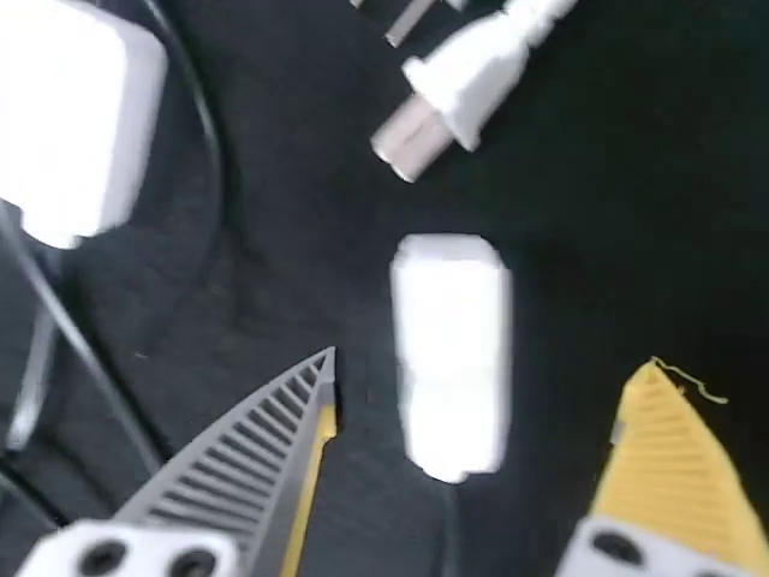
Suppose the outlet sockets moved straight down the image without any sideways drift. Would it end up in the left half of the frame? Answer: yes
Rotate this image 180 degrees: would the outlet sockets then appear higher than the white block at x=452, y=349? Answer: no
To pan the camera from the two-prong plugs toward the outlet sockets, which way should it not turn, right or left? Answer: right
